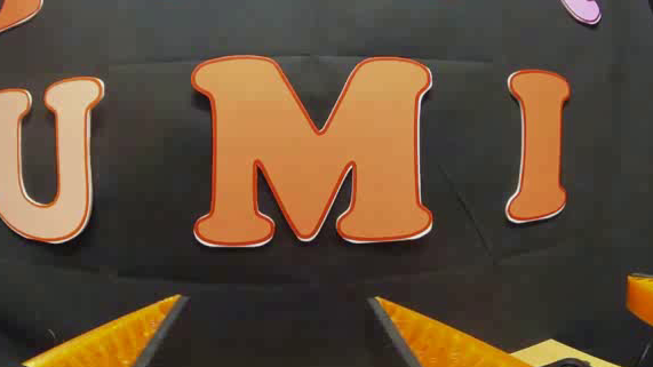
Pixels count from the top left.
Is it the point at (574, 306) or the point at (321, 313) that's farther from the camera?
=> point at (574, 306)
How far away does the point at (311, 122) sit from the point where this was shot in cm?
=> 56.9
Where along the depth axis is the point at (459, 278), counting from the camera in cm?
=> 64.5
